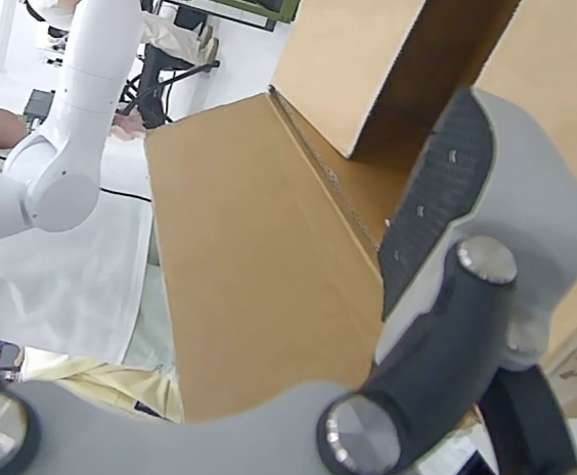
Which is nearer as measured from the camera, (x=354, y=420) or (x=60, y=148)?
(x=354, y=420)

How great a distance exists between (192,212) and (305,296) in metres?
0.105

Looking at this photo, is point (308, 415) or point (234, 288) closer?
point (308, 415)

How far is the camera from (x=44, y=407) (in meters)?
0.064

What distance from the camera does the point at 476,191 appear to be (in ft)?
0.277

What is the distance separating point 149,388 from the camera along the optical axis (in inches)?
51.40

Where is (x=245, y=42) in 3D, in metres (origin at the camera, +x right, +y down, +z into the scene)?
(-0.251, -1.091, 2.658)

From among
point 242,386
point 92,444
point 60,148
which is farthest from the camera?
point 60,148

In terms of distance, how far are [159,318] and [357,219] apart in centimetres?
60.0

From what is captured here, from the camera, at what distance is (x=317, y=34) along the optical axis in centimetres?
35.6

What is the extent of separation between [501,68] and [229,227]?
185 millimetres

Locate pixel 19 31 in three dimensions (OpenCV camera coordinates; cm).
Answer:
(-334.7, -244.9, 522.5)

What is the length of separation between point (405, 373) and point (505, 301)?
0.019m

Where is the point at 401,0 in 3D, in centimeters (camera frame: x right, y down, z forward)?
(6.6, -13.3, 27.0)

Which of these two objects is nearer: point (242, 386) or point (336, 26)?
point (242, 386)

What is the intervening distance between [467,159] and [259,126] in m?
0.328

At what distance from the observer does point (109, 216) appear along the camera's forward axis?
2.685 ft

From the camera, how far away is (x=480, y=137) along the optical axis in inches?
3.49

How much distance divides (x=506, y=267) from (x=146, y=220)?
0.814 metres

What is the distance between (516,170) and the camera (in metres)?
0.085

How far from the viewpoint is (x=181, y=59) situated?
9.568 feet

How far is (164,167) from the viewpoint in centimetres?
38.5

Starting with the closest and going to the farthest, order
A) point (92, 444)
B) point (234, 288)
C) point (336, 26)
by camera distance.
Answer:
point (92, 444) → point (234, 288) → point (336, 26)
